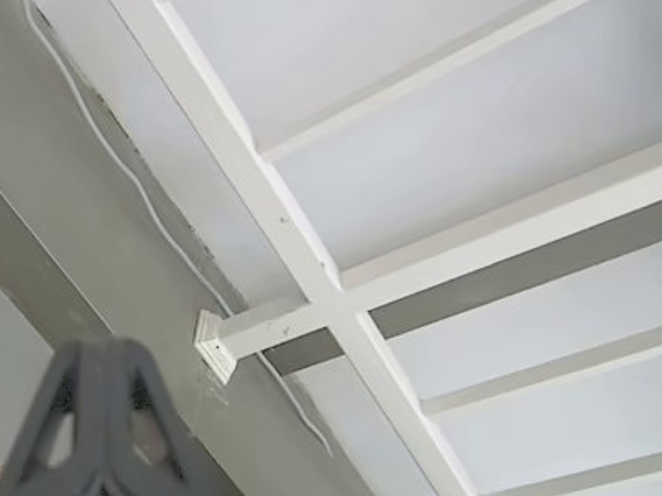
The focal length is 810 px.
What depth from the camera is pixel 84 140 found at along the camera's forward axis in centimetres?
91.1

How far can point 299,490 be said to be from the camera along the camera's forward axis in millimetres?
1078

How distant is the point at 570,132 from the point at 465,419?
14.77 inches

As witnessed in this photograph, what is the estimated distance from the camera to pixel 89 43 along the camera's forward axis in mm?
1003

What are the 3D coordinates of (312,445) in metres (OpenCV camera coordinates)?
(-0.023, 0.284, 1.191)

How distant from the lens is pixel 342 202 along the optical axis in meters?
1.142

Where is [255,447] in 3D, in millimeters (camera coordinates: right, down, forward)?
(-88, 244, 999)

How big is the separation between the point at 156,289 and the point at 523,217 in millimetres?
386

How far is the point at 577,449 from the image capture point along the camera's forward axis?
3.811 feet

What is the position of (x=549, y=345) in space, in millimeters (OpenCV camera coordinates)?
(284, 136, 1223)

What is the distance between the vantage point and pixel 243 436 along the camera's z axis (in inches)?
38.69

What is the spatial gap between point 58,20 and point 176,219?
295mm

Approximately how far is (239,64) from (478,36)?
31.4 centimetres

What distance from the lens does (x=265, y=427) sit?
105.4cm

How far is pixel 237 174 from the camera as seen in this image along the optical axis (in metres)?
0.847

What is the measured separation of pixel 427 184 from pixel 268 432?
381mm

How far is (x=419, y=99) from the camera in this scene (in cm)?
106.8

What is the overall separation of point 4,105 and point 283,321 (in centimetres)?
39.8
